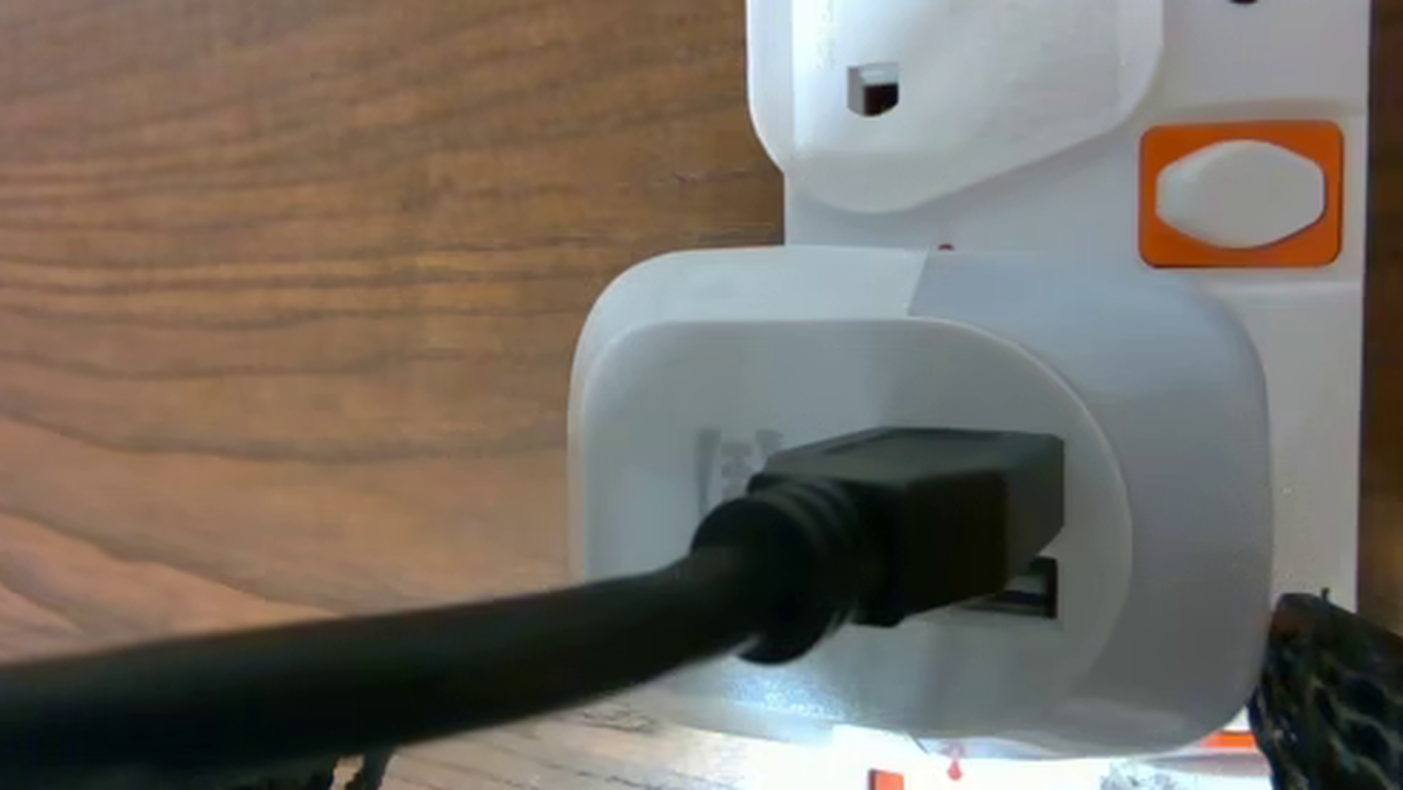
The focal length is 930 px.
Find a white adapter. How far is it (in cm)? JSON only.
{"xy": [1062, 35], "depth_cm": 9.9}
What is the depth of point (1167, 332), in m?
0.077
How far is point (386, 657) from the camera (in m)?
0.033
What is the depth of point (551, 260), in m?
0.162
